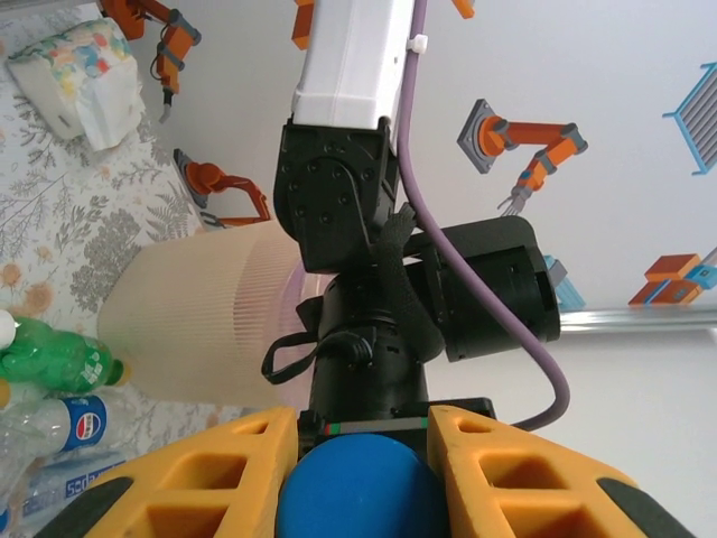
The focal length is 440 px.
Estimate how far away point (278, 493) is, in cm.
7.3
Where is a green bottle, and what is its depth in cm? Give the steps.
Pixel: (63, 361)
Edge pixels: (50, 389), (67, 331)
Size in the image = √((67 - 50)² + (389 - 331)²) = 60 px
Physical size ≈ 6.0 cm
Distance = focal length · physical size / size in the image = 440 · 6.0 / 60 = 44.0 cm
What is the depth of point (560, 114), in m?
0.670
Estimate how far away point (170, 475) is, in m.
0.067
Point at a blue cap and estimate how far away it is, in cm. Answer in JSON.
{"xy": [362, 484], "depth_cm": 7.8}
